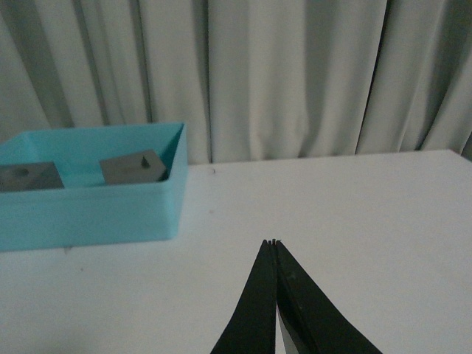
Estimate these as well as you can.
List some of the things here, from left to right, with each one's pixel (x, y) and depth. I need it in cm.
- dark gray block: [32, 176], 43.8 cm
- dark gray block: [145, 166], 48.0 cm
- gray curtain: [248, 80], 53.8 cm

